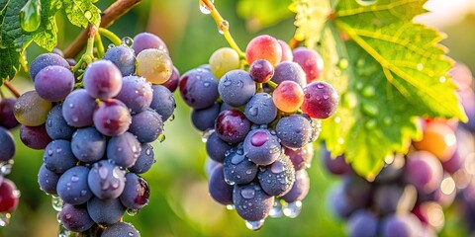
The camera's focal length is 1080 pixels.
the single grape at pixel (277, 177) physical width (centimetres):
1.6
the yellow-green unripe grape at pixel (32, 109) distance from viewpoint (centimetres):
41.2
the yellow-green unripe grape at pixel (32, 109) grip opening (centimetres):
1.4
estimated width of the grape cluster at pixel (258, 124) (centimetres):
5.0
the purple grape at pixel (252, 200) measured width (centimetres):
1.7
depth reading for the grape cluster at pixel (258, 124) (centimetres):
42.4
